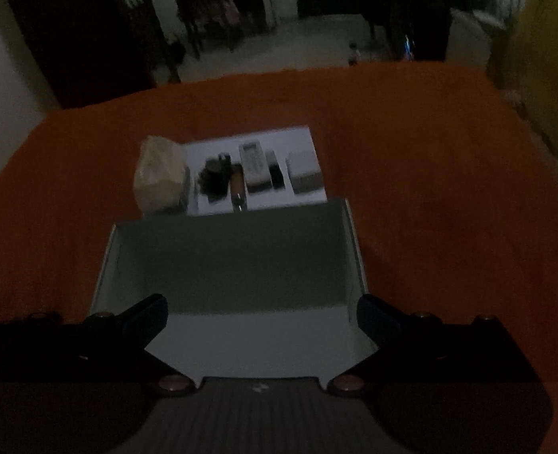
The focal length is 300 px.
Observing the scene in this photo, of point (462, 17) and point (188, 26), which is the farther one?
point (188, 26)

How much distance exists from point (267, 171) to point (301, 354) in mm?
334

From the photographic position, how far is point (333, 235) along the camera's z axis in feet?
1.445

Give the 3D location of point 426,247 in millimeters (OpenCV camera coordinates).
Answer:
(261, 34, 481)

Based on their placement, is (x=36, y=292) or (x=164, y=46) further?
(x=164, y=46)

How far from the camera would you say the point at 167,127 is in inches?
31.38

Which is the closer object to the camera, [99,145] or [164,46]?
[99,145]

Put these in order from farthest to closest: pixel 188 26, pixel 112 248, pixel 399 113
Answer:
pixel 188 26, pixel 399 113, pixel 112 248

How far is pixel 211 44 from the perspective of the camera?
99.69 inches

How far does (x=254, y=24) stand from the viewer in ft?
8.407

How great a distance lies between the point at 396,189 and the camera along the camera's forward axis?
0.561 meters

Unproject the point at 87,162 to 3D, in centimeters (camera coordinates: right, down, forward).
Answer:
(-59.3, -20.5, 77.2)

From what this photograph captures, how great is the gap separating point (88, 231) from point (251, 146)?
433 millimetres

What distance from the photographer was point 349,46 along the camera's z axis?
2.085 metres

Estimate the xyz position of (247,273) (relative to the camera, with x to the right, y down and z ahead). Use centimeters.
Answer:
(-5.2, 7.8, 49.3)

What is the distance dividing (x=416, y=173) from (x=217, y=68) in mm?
2123

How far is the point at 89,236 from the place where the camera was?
1.954 feet

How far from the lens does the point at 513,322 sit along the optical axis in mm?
371

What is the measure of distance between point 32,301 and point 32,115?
1340 mm

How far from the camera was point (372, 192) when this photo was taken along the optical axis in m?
0.564

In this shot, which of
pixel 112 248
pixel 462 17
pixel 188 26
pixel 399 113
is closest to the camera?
pixel 112 248

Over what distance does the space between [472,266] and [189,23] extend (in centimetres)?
296.2

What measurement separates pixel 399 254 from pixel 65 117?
1.361 meters
